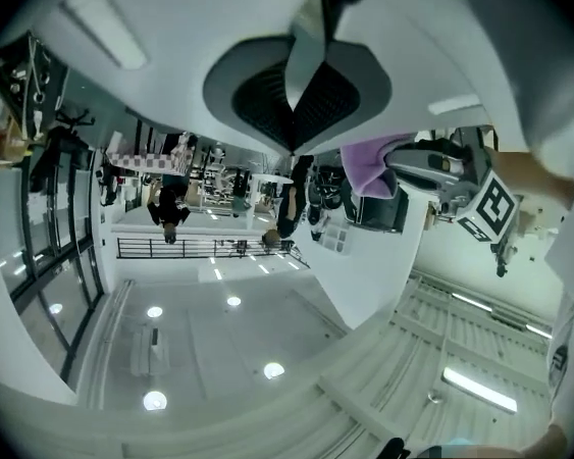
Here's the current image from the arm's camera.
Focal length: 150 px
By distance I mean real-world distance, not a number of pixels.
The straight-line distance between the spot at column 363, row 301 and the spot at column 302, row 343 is three hundred thirty centimetres.
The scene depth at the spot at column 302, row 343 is four hundred seventy-eight centimetres.
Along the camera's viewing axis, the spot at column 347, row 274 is three hundred forty-seven centimetres out.
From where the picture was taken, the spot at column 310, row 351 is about four hundred forty-four centimetres away.
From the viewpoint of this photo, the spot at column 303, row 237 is four hundred ninety-two centimetres away.
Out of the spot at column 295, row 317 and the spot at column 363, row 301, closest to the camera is the spot at column 363, row 301.
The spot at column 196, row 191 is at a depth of seven hundred seventy-two centimetres.
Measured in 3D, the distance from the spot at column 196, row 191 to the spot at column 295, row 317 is eight hundred thirteen centimetres.
